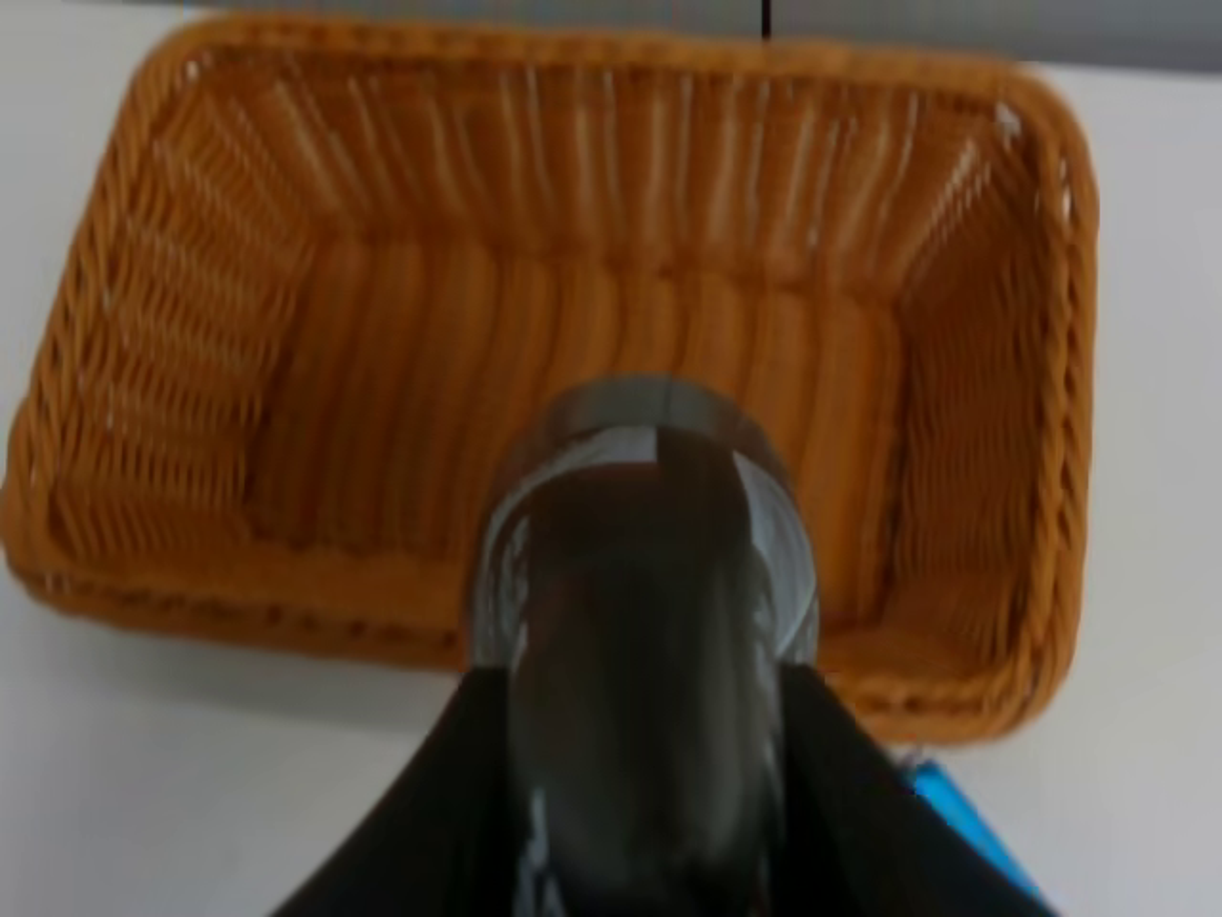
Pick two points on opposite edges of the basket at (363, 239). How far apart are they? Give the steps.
True size ~ 28.7 cm
Edge pixels: (53, 311), (1089, 415)
Apparent size = sqrt((1089 - 53)**2 + (415 - 311)**2) = 1041 px
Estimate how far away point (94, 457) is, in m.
0.34
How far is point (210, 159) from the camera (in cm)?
38.4
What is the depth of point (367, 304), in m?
0.42
